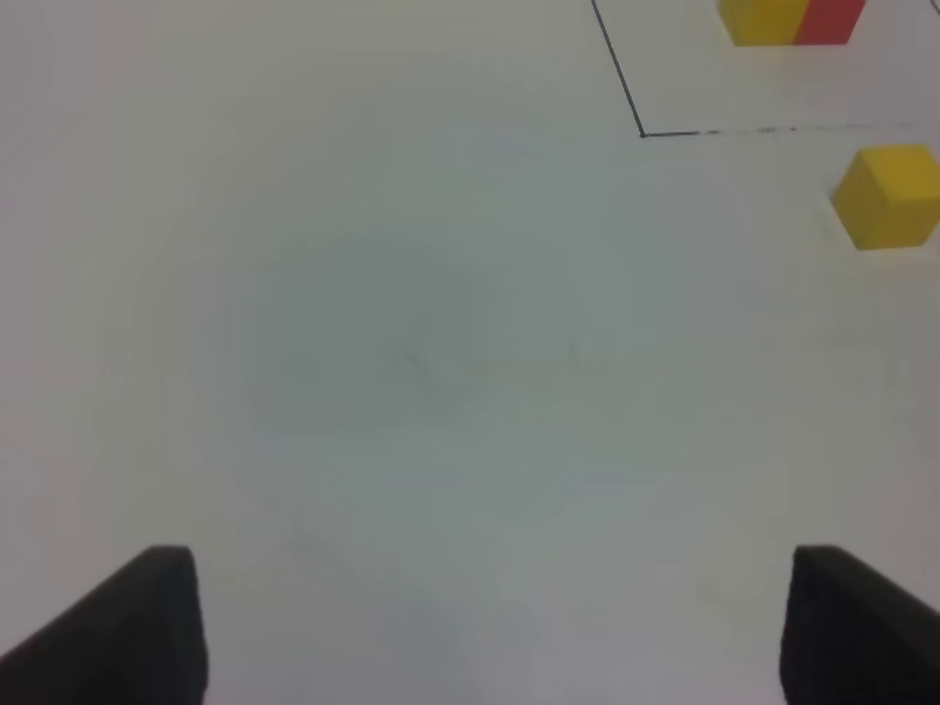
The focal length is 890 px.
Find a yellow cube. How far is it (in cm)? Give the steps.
Pixel: (886, 201)
Opposite edges: (886, 147), (886, 247)
Size in pixels = 247 − 147 = 100 px
True size ≈ 5.3 cm
Distance from the camera = focal length × true size / size in pixels = 890 × 5.3 / 100 = 47.2 cm
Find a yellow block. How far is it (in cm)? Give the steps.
Pixel: (752, 25)
Opposite edges: (724, 22), (801, 22)
Size in pixels = 801 − 724 = 77 px
True size ≈ 4.7 cm
Distance from the camera = focal length × true size / size in pixels = 890 × 4.7 / 77 = 54.3 cm
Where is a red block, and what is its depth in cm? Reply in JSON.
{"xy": [830, 25], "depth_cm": 57.5}
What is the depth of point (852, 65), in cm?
57.7
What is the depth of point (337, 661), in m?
0.356
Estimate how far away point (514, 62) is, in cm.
57.2
